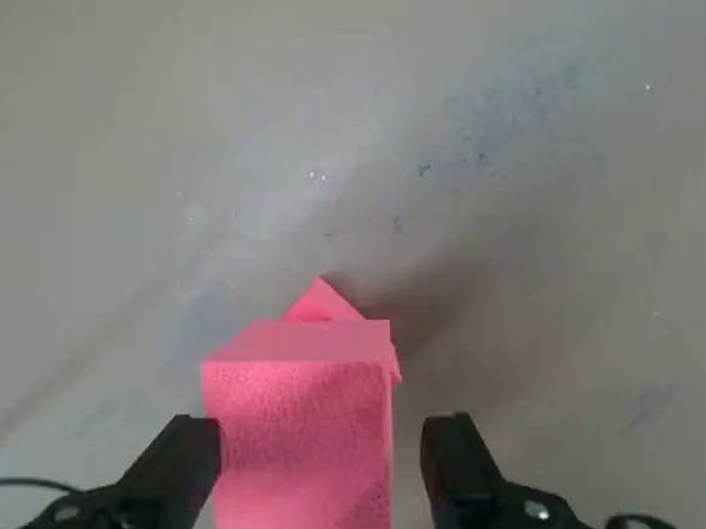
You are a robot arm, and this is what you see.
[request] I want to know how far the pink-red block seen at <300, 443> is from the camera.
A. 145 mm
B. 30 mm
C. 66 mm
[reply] A
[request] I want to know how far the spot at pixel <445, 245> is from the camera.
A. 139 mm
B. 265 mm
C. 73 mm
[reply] B
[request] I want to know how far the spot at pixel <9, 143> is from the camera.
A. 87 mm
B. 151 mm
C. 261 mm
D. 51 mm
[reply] C
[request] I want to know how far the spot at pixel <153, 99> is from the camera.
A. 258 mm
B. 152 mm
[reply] A
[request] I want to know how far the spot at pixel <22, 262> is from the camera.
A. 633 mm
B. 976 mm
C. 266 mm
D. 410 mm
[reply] C
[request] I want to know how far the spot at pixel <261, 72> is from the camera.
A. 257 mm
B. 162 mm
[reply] A
